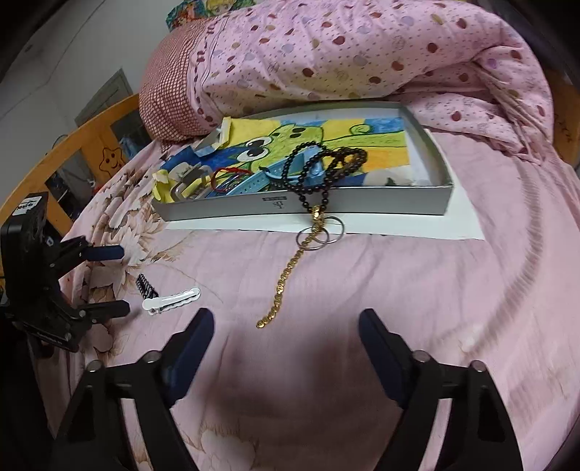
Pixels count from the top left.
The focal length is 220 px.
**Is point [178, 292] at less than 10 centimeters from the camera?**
no

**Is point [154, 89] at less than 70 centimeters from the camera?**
yes

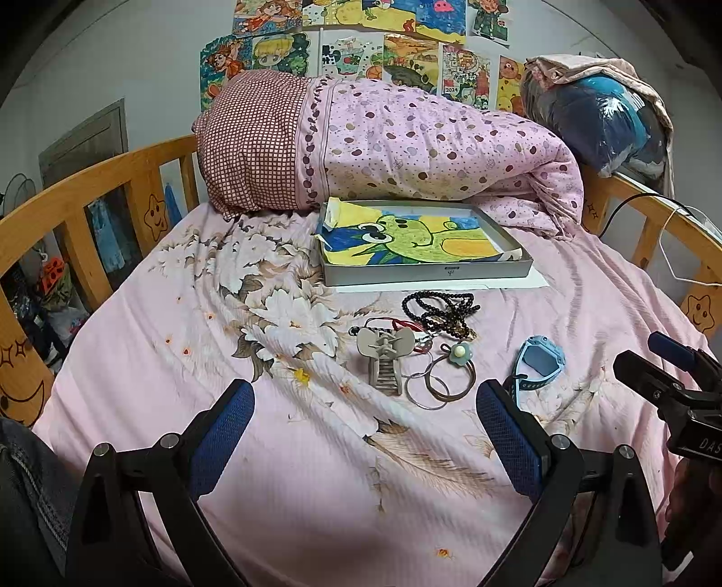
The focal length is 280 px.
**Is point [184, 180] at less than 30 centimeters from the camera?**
no

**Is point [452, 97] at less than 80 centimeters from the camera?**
no

